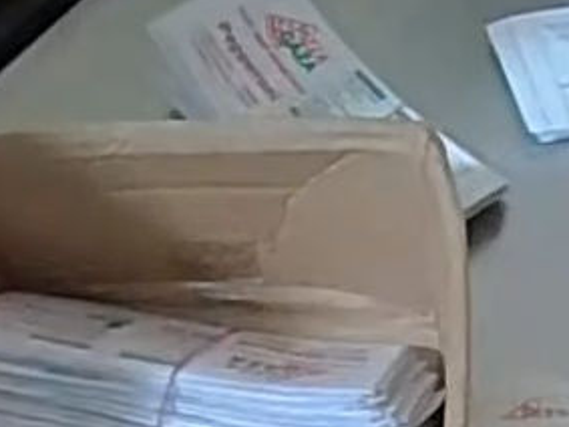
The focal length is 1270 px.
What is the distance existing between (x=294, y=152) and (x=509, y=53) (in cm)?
18.2

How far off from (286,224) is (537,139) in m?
0.144

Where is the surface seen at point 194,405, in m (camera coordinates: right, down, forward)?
(-0.029, 0.061, 0.404)

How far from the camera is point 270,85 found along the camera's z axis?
56.7cm

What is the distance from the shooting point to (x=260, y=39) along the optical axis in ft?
1.892

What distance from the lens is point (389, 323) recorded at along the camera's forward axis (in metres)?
0.471

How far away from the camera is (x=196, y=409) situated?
0.403m

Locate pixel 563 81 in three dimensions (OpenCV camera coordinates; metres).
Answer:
(0.124, -0.058, 0.556)

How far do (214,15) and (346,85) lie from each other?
6.7 cm

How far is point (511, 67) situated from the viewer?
563 millimetres

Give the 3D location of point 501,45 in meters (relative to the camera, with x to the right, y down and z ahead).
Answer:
(0.098, -0.076, 0.572)

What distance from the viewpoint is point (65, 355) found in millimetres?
427

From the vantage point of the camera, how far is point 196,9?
1.893 feet

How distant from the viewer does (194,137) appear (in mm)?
429

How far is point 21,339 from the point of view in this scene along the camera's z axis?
17.06 inches
